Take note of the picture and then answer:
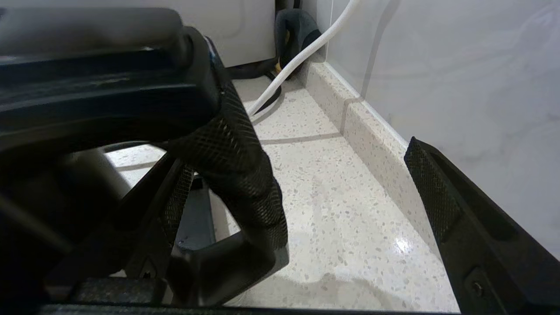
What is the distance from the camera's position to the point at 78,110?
2.42 inches

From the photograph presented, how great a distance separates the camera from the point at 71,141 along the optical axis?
6.5 centimetres

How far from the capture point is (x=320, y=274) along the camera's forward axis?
0.21 metres

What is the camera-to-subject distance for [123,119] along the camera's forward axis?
0.07m

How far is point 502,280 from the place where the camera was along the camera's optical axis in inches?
2.56

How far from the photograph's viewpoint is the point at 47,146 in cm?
6.3

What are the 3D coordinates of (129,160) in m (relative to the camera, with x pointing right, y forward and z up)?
(-0.152, 0.279, 0.000)

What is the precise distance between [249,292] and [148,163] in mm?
163

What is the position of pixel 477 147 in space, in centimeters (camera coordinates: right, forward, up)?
(12.5, 18.1, 0.8)

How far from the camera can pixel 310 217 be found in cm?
24.6

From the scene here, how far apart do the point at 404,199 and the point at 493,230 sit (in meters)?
0.17

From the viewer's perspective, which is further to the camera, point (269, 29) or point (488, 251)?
point (269, 29)

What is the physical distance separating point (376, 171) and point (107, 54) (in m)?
0.25

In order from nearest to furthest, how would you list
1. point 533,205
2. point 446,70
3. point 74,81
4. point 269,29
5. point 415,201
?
point 74,81 → point 533,205 → point 446,70 → point 415,201 → point 269,29

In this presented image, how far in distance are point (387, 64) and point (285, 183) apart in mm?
139

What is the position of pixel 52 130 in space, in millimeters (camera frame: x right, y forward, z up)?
(-51, 61, 7)

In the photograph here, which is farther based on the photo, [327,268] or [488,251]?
[327,268]

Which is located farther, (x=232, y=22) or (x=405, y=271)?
(x=232, y=22)

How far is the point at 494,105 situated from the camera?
16.4 centimetres

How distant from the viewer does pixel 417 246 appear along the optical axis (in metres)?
0.23

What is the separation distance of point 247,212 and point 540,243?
17.1cm

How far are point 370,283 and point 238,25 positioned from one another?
301 mm

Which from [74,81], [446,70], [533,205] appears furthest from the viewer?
[446,70]
